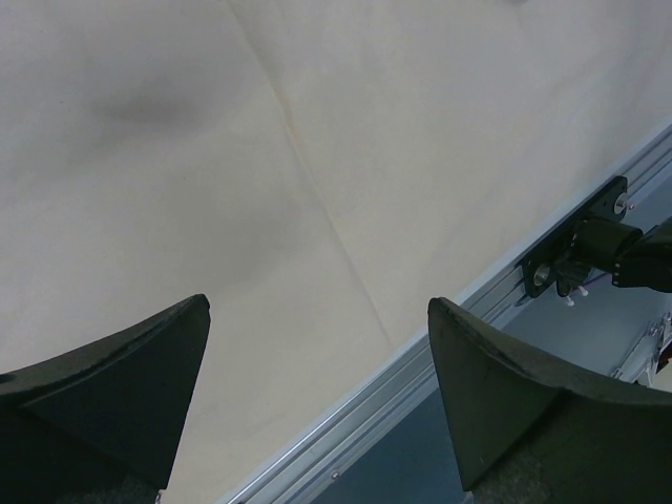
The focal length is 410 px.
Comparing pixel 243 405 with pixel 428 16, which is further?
pixel 243 405

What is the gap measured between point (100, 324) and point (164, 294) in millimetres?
43

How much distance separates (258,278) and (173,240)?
0.070 metres

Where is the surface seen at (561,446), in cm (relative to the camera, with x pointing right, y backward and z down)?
(3.5, -6.2, 2.9)

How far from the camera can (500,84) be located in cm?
36.7

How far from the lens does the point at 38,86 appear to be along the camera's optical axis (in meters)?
0.206

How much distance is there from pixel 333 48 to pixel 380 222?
0.140m

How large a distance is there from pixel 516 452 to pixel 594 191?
543 mm

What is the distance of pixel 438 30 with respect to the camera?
1.032ft

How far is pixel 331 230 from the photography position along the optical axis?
1.083ft

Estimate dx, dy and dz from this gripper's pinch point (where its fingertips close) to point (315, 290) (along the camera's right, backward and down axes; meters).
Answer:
(-0.010, -0.195, 0.011)

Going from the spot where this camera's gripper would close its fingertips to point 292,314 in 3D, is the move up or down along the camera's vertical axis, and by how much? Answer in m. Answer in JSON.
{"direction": "down", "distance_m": 0.030}

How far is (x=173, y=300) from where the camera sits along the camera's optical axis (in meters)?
0.284

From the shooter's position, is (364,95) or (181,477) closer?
(364,95)

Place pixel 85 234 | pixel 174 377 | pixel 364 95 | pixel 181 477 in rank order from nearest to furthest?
pixel 174 377
pixel 85 234
pixel 364 95
pixel 181 477

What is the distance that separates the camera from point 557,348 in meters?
0.628

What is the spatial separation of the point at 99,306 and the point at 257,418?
0.172m

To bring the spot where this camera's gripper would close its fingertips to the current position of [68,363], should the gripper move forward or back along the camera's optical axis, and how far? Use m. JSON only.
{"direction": "back", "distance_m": 0.066}

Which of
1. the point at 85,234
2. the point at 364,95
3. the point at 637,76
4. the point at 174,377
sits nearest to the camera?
the point at 174,377

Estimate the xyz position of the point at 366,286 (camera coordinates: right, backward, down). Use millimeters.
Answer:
(30, -371, 26)

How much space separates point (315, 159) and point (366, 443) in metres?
0.327

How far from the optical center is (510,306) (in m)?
0.513

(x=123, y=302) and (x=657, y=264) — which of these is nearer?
(x=123, y=302)

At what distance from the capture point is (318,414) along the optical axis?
402 mm

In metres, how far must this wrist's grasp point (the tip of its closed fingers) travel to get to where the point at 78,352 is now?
0.078

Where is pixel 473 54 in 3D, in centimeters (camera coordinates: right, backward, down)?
(11.5, -33.9, -16.8)

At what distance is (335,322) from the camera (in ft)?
1.208
